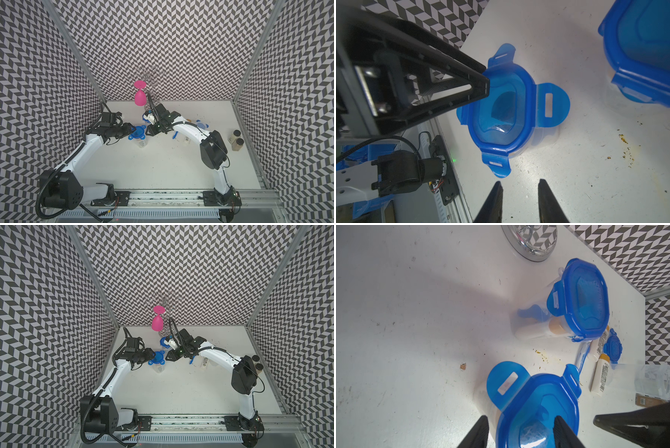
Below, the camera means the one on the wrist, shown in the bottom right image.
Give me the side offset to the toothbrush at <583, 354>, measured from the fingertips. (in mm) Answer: right by 187 mm
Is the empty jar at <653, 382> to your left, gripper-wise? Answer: no
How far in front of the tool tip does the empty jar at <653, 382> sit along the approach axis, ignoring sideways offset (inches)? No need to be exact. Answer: approximately 7 in
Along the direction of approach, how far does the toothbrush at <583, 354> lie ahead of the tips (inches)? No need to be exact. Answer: approximately 10 in
